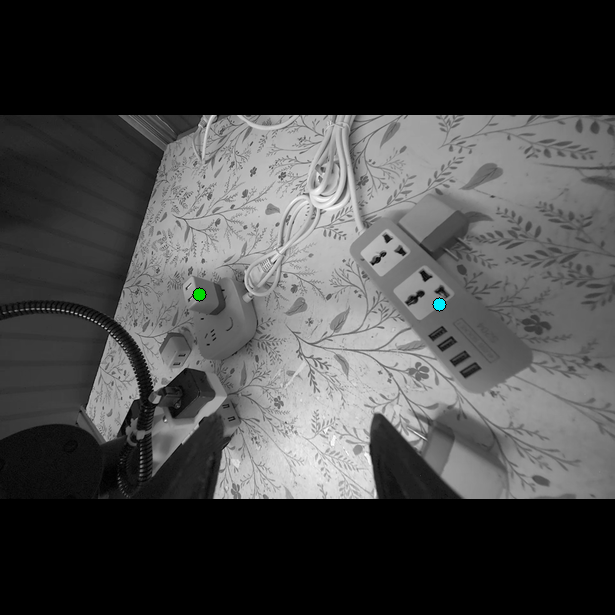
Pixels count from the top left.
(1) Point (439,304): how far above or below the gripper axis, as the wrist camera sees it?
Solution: 0.006 m up
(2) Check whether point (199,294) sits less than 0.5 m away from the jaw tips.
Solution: Yes
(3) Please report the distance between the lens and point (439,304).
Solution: Around 0.177 m
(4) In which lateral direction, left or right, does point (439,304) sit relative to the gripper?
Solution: Right
